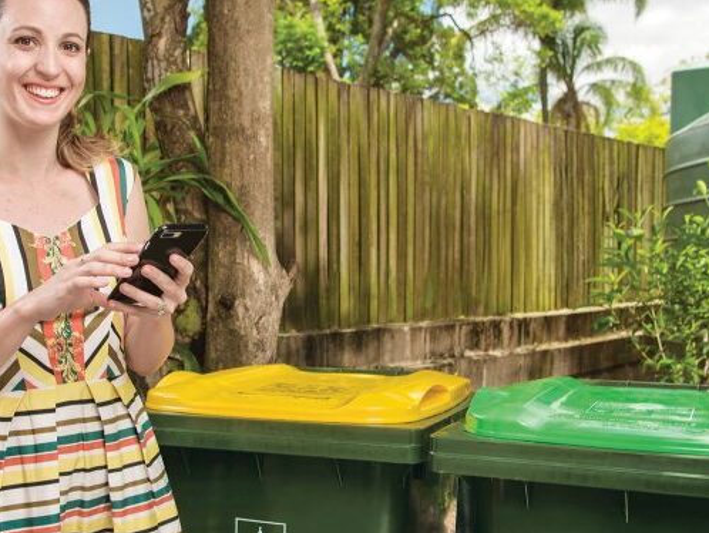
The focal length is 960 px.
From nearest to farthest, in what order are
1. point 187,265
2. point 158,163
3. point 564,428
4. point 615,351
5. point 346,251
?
point 187,265
point 564,428
point 158,163
point 346,251
point 615,351

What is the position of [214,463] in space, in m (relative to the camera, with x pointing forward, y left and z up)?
(2.28, 0.34, -0.47)

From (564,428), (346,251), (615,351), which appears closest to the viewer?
(564,428)

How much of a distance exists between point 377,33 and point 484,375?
15.1 metres

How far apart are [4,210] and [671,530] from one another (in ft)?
4.86

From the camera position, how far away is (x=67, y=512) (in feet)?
5.75

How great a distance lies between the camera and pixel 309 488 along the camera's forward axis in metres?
2.23

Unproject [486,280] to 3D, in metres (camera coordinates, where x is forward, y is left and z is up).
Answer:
(7.36, -0.97, -0.10)

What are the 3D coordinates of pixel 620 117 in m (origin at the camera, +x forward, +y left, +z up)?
(35.52, -9.23, 5.21)

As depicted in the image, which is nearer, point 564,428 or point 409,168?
point 564,428

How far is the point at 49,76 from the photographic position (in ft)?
5.89

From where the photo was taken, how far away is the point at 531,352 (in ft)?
25.1

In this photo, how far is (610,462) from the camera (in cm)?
203

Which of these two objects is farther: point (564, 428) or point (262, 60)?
point (262, 60)

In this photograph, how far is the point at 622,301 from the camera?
475cm

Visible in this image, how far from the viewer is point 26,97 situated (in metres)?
1.79

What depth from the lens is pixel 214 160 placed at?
3.71m

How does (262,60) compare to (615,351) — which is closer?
(262,60)

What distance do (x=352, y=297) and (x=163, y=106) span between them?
7.43ft

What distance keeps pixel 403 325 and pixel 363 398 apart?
156 inches

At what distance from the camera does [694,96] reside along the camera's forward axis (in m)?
7.64

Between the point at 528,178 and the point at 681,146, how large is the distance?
145 centimetres

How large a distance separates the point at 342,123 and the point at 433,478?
3.64 meters
